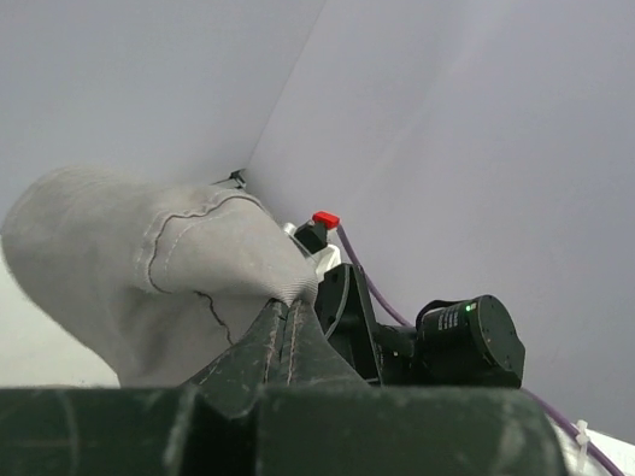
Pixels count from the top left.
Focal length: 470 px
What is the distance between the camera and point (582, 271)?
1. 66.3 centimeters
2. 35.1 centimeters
1
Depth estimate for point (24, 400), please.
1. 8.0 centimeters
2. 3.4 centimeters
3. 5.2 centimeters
2
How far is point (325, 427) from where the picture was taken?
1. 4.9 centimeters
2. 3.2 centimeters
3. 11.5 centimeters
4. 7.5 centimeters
2
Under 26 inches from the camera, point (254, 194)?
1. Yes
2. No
2
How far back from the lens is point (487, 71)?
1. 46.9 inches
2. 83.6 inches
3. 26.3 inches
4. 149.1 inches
3
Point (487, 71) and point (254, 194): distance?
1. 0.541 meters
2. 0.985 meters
1
